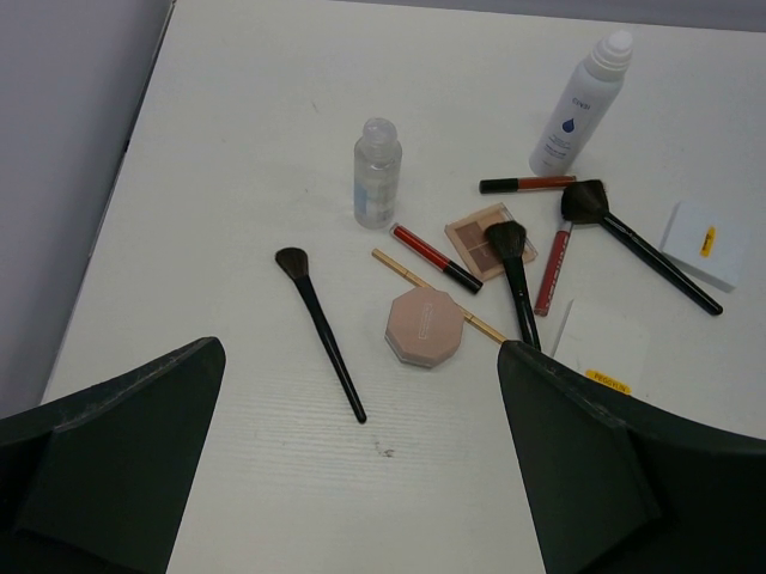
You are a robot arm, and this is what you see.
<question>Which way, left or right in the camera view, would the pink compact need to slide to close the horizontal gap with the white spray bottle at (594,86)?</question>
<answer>right</answer>
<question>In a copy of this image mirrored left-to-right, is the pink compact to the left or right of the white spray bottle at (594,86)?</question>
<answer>right</answer>
